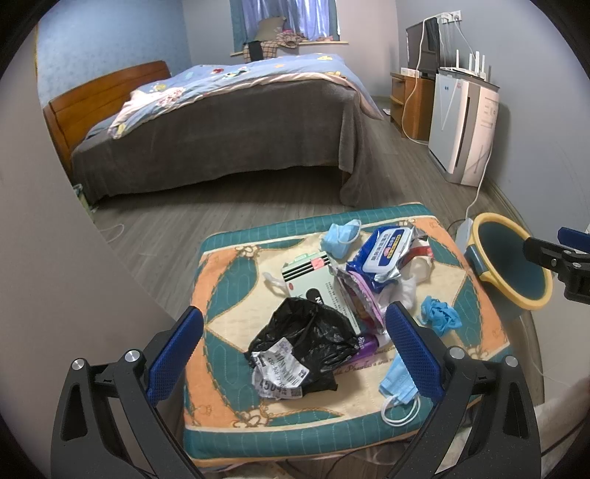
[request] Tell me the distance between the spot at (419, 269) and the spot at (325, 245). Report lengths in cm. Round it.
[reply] Just about 17 centimetres.
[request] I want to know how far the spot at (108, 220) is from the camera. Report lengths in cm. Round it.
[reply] About 106 centimetres from the camera.
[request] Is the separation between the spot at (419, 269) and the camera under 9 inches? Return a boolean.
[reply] false
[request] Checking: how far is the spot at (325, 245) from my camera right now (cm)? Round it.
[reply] 40 centimetres.
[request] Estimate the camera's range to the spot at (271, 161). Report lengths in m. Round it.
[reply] I'd estimate 0.87 metres.
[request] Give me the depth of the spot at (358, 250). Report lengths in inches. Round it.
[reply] Around 16 inches.
